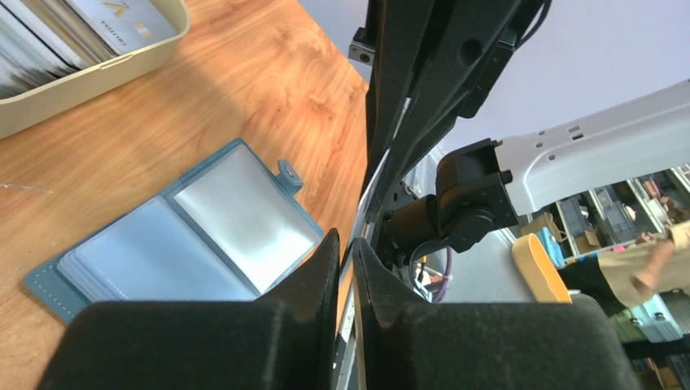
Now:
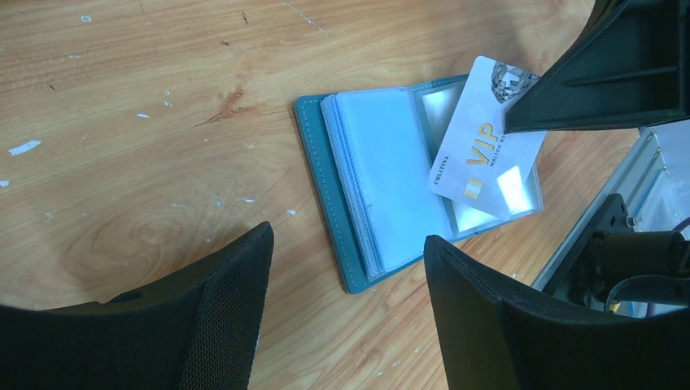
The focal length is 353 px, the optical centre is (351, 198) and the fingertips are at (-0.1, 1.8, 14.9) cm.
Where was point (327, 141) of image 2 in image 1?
[83, 298]
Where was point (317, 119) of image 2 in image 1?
[60, 283]
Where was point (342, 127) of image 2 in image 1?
[96, 278]
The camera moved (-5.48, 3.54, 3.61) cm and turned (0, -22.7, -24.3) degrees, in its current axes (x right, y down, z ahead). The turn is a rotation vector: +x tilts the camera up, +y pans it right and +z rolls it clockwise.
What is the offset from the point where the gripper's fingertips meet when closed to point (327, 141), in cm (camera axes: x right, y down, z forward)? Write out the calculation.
In image 1: (83, 298)
Lens distortion: small
With the camera's turn undone = (83, 298) rotated by (0, 22.7, 24.3) degrees = (244, 208)
Disparity in x = 244 - 327 = -83 px
Pixels from centre = 244 - 351 = -107 px
Depth = (focal length * move right - pixels from centre * move ahead) / disparity = (353 * (-5.48) - (-107) * 3.61) / (-83) = (-1934.44 - (-386.27)) / (-83) = -1548.17 / (-83) = 18.7 cm
Right of the camera = (x - centre x) * depth / focal length = (327 - 351) * 18.7 / 353 = -1.3 cm
Down from the camera = (y - centre y) * depth / focal length = (141 - 198) * 18.7 / 353 = -3.0 cm
From the fingertips = (right, down, depth) - fingertips = (-1.3, -3.0, 18.7) - (-0.1, 1.8, 14.9) = (-1.2, -4.8, 3.8) cm
Would the fingertips close on that exact spot? no
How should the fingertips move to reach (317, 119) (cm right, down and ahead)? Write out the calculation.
In image 1: (60, 283)
Lens distortion: small
With the camera's turn undone = (60, 283) rotated by (0, 22.7, 24.3) degrees = (235, 190)
Disparity in x = 235 - 317 = -82 px
Pixels from centre = 235 - 351 = -116 px
Depth = (focal length * move right - pixels from centre * move ahead) / disparity = (353 * (-5.48) - (-116) * 3.61) / (-82) = (-1934.44 - (-418.76)) / (-82) = -1515.68 / (-82) = 18.5 cm
Right of the camera = (x - centre x) * depth / focal length = (317 - 351) * 18.5 / 353 = -1.8 cm
Down from the camera = (y - centre y) * depth / focal length = (119 - 198) * 18.5 / 353 = -4.1 cm
From the fingertips = (right, down, depth) - fingertips = (-1.8, -4.1, 18.5) - (-0.1, 1.8, 14.9) = (-1.7, -5.9, 3.6) cm
Would the fingertips close on that exact spot? no
